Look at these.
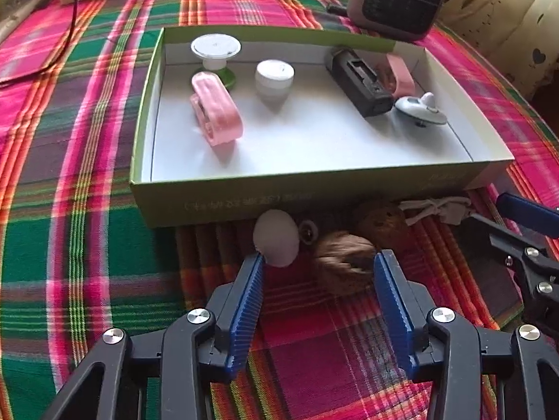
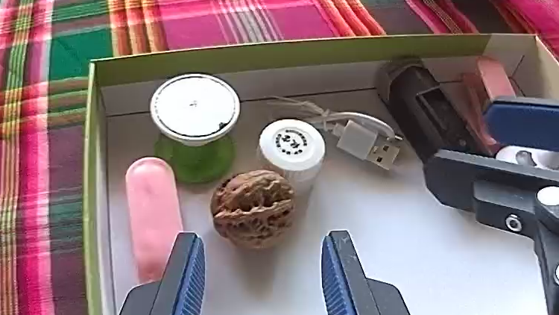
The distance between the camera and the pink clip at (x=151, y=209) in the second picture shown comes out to 15 cm.
